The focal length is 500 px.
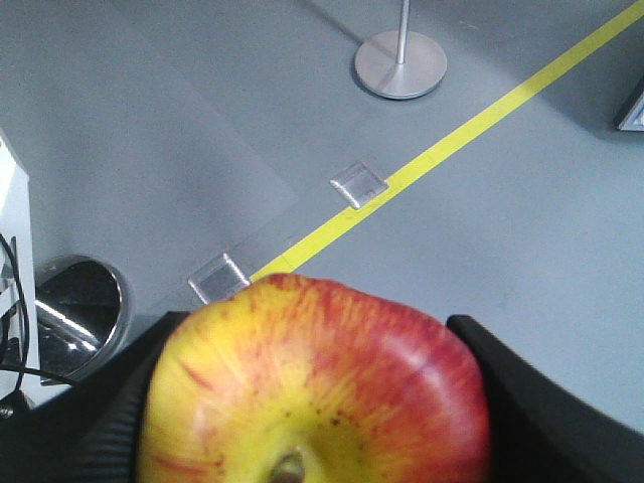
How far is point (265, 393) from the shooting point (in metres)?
0.092

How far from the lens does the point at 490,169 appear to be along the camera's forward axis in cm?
133.3

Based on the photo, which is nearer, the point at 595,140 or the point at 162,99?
the point at 595,140

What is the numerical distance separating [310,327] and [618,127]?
146.7cm

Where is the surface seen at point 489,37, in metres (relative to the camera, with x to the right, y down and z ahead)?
(0.520, -0.596, 1.593)

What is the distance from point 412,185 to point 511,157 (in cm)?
28.4

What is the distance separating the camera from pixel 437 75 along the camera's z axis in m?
1.475

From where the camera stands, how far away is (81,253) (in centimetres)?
125.9

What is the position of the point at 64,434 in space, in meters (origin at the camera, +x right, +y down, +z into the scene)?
(-0.037, 0.030, 0.071)

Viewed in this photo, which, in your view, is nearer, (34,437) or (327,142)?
(34,437)

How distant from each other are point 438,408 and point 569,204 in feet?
4.331

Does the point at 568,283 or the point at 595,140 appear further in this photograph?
the point at 595,140

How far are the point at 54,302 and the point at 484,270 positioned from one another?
3.275 feet

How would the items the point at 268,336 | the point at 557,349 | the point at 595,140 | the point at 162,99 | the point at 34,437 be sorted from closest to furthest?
the point at 34,437
the point at 268,336
the point at 557,349
the point at 595,140
the point at 162,99

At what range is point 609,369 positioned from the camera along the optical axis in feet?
3.488

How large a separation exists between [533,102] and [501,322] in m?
0.690

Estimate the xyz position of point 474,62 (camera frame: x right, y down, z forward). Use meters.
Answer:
(0.457, -0.499, 1.538)

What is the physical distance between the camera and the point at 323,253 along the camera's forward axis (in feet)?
4.036

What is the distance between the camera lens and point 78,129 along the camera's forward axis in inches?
57.94

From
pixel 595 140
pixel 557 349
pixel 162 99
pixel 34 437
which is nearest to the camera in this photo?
pixel 34 437

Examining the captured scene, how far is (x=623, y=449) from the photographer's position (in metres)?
0.070

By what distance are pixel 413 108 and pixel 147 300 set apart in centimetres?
89.8

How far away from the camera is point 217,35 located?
5.439 feet
